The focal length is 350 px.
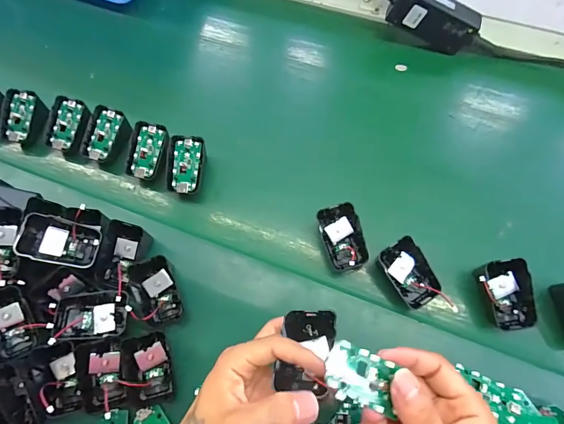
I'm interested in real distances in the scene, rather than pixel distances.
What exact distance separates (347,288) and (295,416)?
0.197 meters

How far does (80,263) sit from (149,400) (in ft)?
0.515

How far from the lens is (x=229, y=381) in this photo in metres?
0.249

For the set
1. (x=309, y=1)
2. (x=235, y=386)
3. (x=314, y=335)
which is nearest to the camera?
(x=235, y=386)

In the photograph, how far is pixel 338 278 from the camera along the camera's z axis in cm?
40.5

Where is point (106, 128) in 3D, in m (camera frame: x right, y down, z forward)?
(-0.223, -0.107, 0.445)

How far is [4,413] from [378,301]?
0.389 meters

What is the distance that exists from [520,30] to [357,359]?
1.817 feet

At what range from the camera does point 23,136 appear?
18.15 inches

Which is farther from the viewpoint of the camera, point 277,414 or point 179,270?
point 179,270

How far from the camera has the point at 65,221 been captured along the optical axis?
0.369 m

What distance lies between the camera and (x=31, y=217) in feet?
1.138

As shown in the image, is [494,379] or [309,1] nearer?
[494,379]

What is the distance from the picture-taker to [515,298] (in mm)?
362

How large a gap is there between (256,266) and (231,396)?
6.48 inches

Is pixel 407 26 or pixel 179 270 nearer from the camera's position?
pixel 179 270

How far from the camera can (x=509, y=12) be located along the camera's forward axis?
0.528m

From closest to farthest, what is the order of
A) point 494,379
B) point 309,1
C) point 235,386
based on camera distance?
point 235,386 < point 494,379 < point 309,1

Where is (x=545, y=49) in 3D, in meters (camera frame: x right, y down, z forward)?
(0.372, -0.230, 0.495)

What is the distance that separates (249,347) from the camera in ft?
0.841

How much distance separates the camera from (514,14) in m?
0.528

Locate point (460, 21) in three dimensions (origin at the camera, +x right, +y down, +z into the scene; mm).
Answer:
(232, -247, 455)

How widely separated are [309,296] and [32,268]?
0.934 feet
